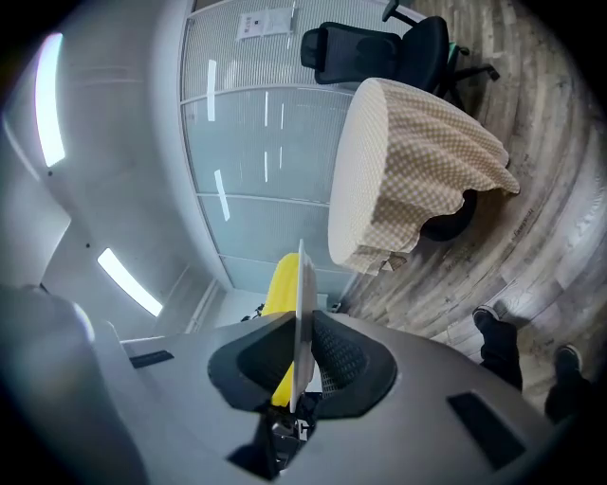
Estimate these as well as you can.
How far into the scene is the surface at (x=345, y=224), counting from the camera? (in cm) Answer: 61.8 cm
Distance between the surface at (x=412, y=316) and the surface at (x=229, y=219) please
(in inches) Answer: 84.6 in
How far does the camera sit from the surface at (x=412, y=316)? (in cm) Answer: 87.0 cm
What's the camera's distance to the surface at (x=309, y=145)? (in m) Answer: 1.111 m
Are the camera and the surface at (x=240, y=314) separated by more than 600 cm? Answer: no
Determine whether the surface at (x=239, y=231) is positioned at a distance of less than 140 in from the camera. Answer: yes
